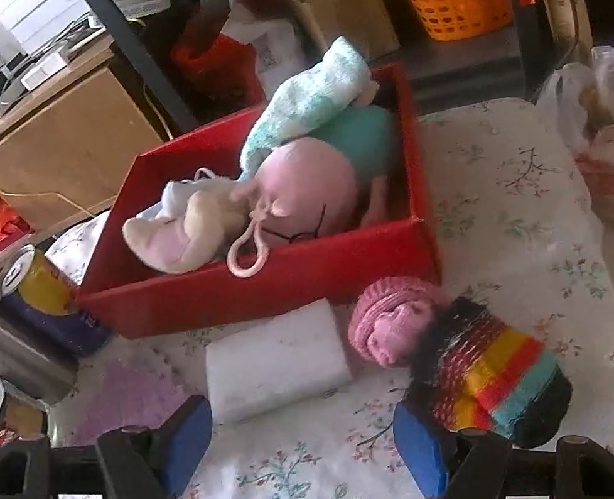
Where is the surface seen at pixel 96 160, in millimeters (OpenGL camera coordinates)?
(-386, 172, -798)

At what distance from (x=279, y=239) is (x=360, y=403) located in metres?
0.116

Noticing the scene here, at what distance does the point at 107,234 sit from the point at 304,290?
8.24 inches

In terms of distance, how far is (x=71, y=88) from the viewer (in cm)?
68.8

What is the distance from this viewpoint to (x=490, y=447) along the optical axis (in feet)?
0.264

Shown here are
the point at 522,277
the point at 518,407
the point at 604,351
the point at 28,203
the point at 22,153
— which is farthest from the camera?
the point at 28,203

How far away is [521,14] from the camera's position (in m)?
0.571

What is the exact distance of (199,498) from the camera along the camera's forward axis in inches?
11.18

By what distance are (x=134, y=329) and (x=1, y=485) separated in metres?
0.338

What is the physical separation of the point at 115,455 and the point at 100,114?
77.0 cm

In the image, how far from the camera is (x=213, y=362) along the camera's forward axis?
12.75 inches

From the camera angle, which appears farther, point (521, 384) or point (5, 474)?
point (521, 384)

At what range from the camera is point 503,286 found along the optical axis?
28.9 cm

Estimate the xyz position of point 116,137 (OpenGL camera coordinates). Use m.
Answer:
(-0.331, 0.203, -0.760)

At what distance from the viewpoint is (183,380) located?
0.352 metres

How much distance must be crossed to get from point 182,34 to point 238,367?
64.9 centimetres

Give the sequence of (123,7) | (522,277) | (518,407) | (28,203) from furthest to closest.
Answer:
(28,203)
(123,7)
(522,277)
(518,407)

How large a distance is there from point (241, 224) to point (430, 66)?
54.3 cm

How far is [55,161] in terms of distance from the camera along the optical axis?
79.5cm

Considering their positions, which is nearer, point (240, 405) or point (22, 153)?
point (240, 405)

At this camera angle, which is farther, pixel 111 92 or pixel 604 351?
pixel 111 92

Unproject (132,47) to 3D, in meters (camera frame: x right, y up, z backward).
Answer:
(-0.260, 0.311, -0.630)

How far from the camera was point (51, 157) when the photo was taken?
78.6 cm
